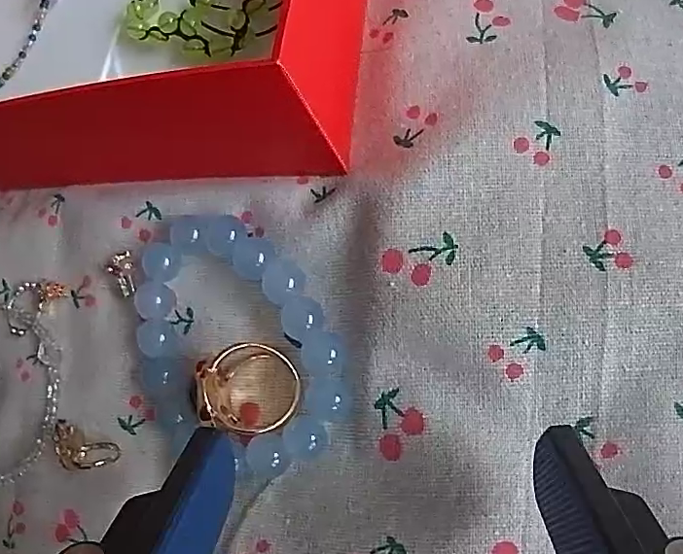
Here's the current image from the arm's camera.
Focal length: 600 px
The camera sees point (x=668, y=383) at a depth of 12.6 cm.
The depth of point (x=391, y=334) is 14.7 cm.
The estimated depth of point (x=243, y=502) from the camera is 14.8 cm.
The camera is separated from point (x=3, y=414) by 17.8 cm.
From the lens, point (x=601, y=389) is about 13.1 cm away.
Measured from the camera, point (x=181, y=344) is 16.5 cm away.
